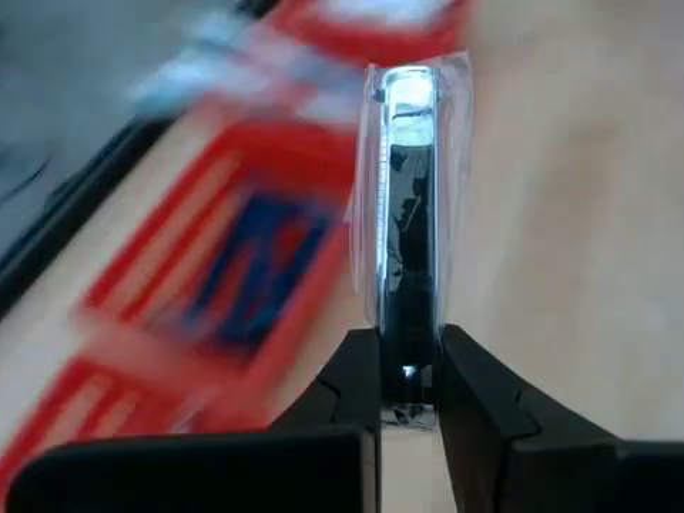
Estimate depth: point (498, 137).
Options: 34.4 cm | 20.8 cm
34.4 cm

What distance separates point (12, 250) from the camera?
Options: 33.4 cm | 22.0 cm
33.4 cm

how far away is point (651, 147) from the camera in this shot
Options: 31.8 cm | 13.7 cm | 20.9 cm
31.8 cm

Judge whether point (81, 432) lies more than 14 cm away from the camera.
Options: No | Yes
Yes

